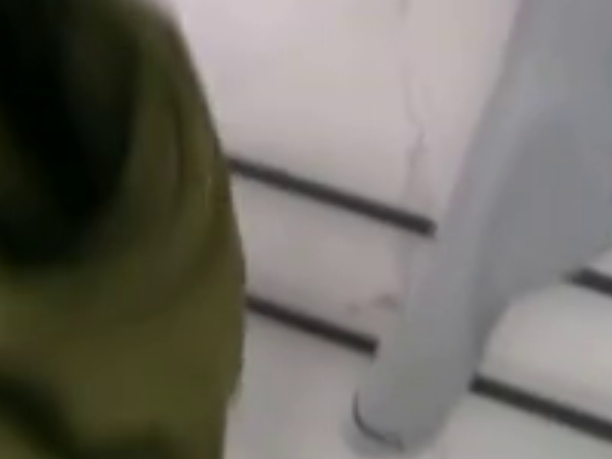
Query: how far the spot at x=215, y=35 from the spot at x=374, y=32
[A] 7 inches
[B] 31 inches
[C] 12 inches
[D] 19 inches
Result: [A]
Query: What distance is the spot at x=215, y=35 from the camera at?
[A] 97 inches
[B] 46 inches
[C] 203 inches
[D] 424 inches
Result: [B]
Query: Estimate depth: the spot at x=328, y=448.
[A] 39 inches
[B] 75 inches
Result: [A]
